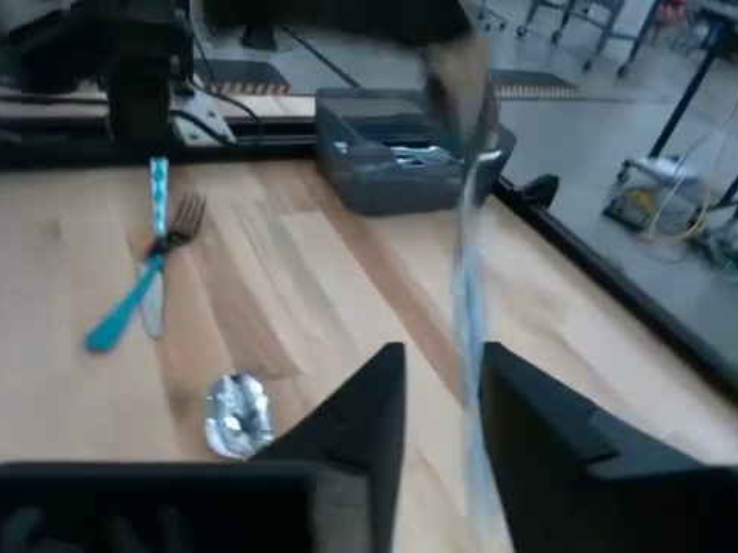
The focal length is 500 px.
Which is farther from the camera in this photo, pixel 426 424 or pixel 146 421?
pixel 426 424

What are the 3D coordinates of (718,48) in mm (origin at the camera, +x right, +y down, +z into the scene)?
(1856, -1214, 2511)

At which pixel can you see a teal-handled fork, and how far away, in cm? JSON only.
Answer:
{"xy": [154, 263], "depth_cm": 39.3}

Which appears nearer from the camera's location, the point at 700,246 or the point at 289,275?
the point at 289,275

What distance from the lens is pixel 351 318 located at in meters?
0.389

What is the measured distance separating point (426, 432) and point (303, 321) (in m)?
0.123

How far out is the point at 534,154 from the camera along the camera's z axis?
10.079ft

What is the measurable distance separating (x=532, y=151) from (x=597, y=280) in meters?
2.841

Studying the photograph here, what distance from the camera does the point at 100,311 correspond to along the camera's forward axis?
34.9cm

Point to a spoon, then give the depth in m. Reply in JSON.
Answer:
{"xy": [239, 415], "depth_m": 0.287}

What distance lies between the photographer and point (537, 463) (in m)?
0.072

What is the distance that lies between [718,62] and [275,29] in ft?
11.323

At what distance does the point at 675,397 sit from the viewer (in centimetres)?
38.4

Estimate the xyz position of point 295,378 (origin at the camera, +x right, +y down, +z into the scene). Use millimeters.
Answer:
(-48, 68, 334)

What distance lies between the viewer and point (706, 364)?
406 millimetres

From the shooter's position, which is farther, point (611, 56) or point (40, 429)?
point (611, 56)

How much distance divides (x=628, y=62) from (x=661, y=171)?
274.2 centimetres

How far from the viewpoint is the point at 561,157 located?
3.112 meters

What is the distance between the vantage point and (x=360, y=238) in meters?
0.477
